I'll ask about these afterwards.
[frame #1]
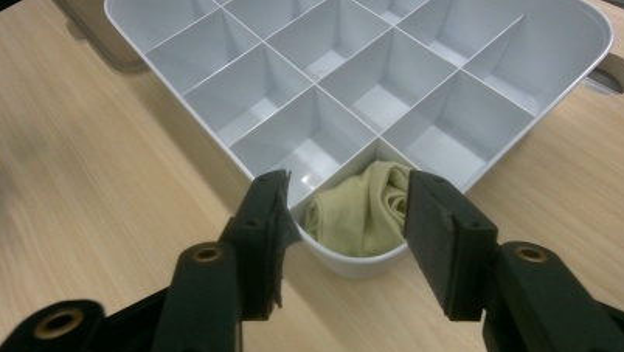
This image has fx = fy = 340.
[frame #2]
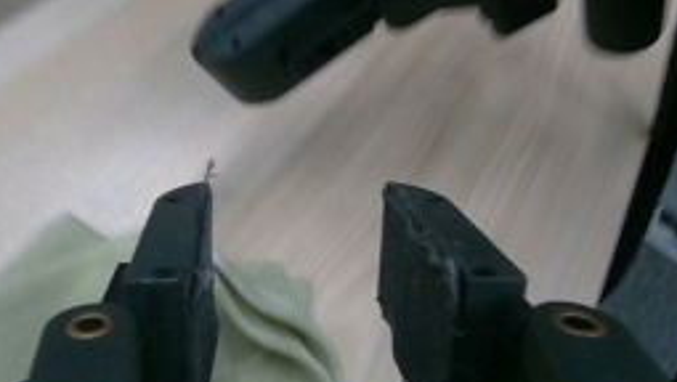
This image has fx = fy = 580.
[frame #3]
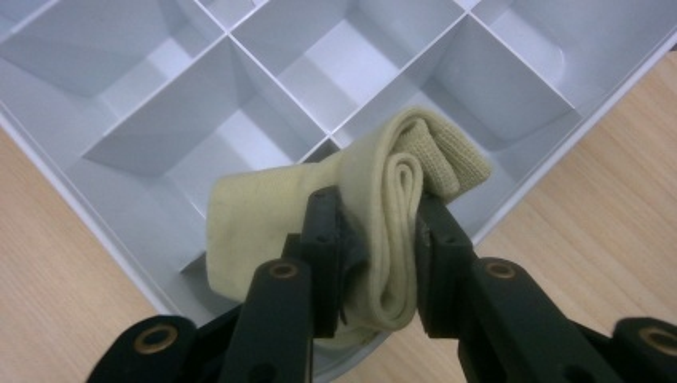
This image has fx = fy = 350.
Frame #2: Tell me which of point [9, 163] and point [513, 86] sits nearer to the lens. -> Point [9, 163]
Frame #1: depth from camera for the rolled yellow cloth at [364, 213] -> 20 centimetres
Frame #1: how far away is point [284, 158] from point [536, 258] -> 22 centimetres
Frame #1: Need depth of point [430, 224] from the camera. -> 8 centimetres
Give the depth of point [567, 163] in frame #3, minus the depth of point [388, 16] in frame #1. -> -15 centimetres
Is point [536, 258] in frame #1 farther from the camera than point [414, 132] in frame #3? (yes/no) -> No
